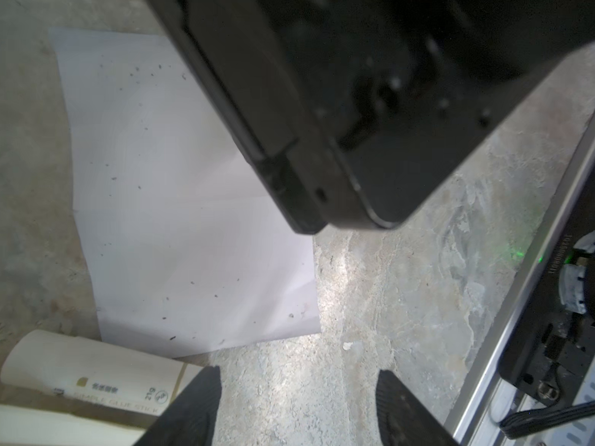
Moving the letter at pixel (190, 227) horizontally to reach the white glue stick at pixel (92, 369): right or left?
Left
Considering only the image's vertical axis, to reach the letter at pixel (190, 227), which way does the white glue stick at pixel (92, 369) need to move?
Up
